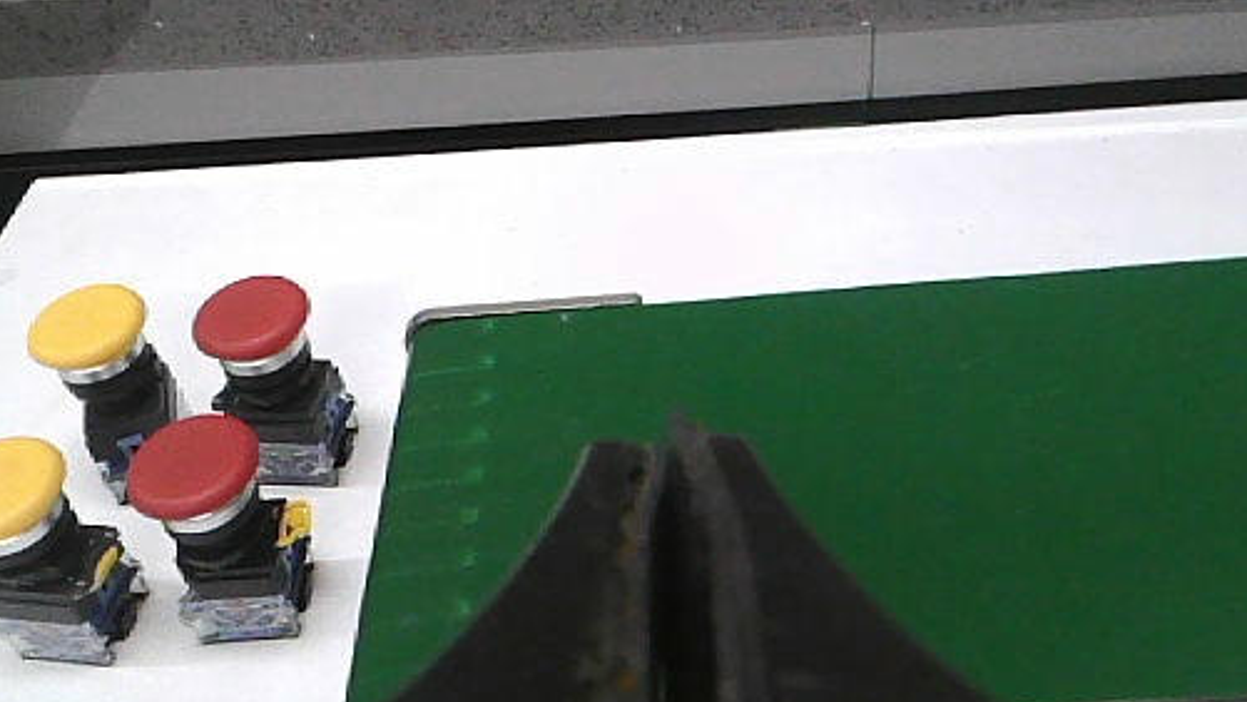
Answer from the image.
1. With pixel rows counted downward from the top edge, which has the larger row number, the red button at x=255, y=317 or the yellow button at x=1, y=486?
the yellow button
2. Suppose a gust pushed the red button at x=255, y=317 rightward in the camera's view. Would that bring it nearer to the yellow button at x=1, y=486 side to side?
no
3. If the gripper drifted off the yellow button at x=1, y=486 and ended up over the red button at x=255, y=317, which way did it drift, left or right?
right
